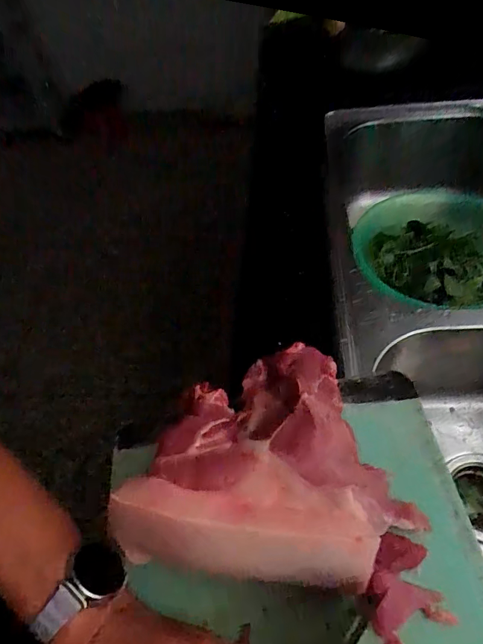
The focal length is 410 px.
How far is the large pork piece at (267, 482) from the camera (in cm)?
33.0
